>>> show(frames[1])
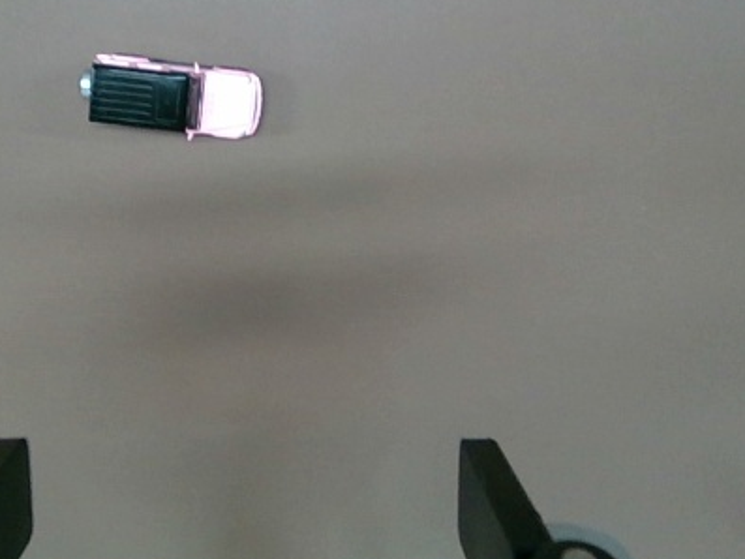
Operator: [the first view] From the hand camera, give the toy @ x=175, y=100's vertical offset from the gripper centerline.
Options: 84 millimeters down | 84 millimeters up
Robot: 84 millimeters up
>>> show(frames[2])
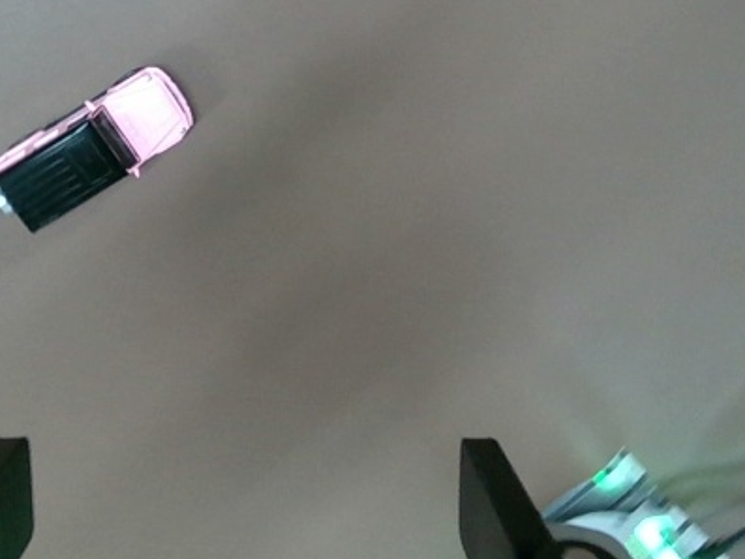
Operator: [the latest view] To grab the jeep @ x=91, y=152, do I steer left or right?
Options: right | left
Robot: left
